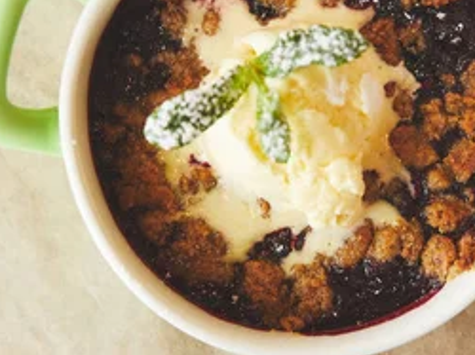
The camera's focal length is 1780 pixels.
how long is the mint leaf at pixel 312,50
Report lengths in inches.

At full length, the mint leaf at pixel 312,50 measures close to 1.1 in.

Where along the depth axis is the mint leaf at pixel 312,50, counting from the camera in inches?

From the viewpoint of this photo, the mint leaf at pixel 312,50 is 17.2 in away.

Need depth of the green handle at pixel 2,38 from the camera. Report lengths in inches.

The estimated depth of the green handle at pixel 2,38 from the camera is 17.5 in.

